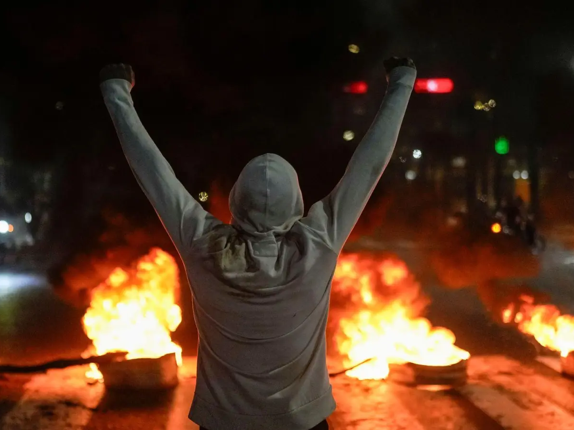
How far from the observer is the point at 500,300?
7088 mm

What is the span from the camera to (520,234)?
8.84 meters

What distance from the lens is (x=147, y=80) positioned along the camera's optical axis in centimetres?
587

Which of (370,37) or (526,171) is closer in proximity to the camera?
(370,37)

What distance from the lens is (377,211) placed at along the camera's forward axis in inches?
245

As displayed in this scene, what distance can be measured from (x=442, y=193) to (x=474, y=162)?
2500 mm

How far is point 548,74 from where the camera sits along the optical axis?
7902 mm

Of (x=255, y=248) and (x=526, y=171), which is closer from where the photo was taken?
(x=255, y=248)

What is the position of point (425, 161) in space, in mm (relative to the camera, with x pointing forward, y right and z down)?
(13243, 3624, -1409)

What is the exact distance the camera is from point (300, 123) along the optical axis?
625cm

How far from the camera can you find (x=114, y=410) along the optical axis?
14.5ft

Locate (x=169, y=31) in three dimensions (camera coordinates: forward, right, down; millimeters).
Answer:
(5776, -1345, -2092)

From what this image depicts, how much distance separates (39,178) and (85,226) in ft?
11.0

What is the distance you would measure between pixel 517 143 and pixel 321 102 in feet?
19.7

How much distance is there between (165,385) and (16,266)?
31.3ft

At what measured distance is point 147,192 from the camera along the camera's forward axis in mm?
1696

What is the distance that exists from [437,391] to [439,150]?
4.68 meters

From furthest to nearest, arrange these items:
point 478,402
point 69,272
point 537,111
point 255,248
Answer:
1. point 537,111
2. point 69,272
3. point 478,402
4. point 255,248

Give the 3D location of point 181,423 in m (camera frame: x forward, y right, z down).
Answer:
(4.15, -0.87, 1.71)

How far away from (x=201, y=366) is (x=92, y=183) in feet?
16.4

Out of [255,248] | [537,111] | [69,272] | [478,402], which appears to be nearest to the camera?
[255,248]

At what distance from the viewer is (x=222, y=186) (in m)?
6.01

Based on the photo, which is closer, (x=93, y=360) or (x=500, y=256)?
(x=93, y=360)
